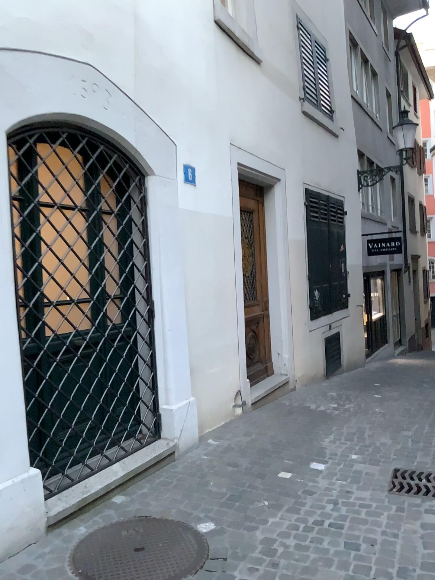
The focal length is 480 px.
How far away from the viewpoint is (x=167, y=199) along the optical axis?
4016 mm

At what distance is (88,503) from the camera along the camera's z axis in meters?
3.00

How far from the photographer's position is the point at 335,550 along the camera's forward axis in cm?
250

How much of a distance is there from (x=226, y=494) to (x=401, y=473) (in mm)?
1321

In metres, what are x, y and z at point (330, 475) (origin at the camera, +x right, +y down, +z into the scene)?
(0.83, 1.39, 3.51)

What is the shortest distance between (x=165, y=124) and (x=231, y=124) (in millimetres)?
1212

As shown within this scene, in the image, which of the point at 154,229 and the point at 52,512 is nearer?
the point at 52,512

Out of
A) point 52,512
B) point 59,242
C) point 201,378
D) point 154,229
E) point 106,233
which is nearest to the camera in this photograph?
point 52,512

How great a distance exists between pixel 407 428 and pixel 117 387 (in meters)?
2.75

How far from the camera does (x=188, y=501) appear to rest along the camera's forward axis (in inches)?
124

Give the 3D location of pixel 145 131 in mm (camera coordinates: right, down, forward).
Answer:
(-554, -1178, 3752)

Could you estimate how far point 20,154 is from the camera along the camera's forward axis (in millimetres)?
2938

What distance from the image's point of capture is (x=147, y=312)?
3.77 metres

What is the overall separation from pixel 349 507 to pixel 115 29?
3531 millimetres

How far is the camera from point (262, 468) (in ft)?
11.9

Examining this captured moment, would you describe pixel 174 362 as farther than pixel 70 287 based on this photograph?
Yes

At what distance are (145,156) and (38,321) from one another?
150cm

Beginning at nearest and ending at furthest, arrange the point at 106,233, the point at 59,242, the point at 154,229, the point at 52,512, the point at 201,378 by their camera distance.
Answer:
the point at 52,512
the point at 59,242
the point at 106,233
the point at 154,229
the point at 201,378

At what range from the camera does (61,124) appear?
3182 mm

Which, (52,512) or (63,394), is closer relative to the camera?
(52,512)

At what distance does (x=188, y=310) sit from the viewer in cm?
435

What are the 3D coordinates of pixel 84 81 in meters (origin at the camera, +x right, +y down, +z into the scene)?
(-0.86, -1.32, 3.16)

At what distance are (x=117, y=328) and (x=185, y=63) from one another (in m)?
2.41
